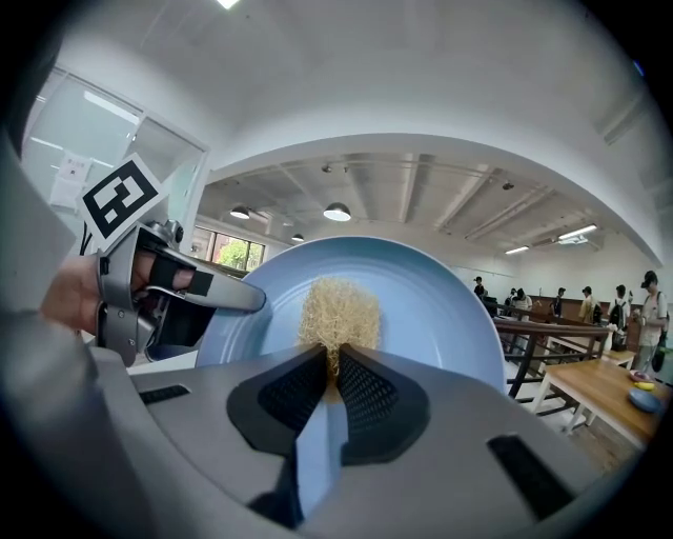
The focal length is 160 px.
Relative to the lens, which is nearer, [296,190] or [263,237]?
[296,190]

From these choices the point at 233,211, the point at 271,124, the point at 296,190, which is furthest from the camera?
the point at 296,190

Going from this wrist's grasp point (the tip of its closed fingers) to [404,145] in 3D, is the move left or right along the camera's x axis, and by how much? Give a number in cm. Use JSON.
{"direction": "right", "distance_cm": 51.2}

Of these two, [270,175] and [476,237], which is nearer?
[270,175]

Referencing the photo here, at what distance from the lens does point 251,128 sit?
141.2 cm

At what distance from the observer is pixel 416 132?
2.725ft

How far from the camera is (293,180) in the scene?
3.981 metres

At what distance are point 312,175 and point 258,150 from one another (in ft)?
8.877

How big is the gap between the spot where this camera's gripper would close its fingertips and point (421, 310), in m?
0.080

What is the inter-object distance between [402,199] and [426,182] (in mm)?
989

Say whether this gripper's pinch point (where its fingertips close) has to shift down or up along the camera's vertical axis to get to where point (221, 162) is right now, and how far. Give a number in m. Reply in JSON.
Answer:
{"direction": "up", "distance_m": 1.359}

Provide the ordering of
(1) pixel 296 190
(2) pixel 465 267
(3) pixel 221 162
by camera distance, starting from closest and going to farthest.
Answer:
(3) pixel 221 162, (1) pixel 296 190, (2) pixel 465 267

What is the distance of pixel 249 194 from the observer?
4837mm

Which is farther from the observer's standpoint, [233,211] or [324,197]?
[324,197]

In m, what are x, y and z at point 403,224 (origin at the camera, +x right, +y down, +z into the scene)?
(2.728, -1.722, 6.084)

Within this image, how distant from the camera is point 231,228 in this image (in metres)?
4.949

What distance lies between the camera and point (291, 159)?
4.386 ft

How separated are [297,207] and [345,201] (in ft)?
6.765

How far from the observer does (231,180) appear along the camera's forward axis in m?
4.048

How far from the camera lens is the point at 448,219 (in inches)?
176.74

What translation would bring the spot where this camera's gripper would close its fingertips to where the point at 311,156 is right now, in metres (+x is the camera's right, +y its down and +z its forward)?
(-0.216, -1.061, 1.163)

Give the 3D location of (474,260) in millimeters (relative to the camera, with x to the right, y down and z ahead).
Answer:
(5454, -255, 5103)

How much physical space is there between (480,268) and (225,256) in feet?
32.835

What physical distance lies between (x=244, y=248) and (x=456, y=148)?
23.633ft

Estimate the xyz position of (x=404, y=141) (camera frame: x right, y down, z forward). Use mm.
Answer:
(493, -909, 925)

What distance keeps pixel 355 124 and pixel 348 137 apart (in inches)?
5.30

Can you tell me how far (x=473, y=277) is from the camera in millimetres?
5121
